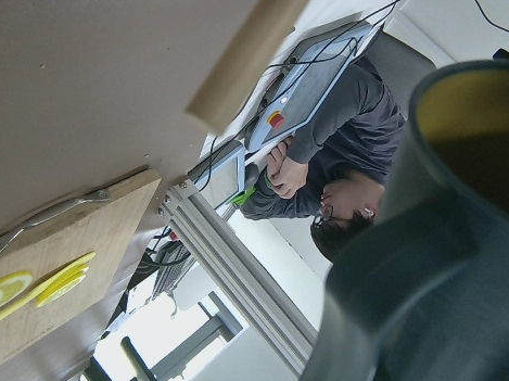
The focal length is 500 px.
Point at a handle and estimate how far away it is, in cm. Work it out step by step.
Position in the image: (410, 253)
Endpoints: (332, 268), (399, 318)
Apparent span = √((399 - 332)² + (318 - 268)²) = 84 px
Physical span ≈ 1.6 cm
Depth = focal length × physical span / apparent span = 500 × 1.6 / 84 = 9.5 cm
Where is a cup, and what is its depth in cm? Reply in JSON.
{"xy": [471, 302], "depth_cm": 10.4}
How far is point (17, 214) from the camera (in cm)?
40.7
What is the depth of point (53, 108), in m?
0.33
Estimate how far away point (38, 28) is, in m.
0.27
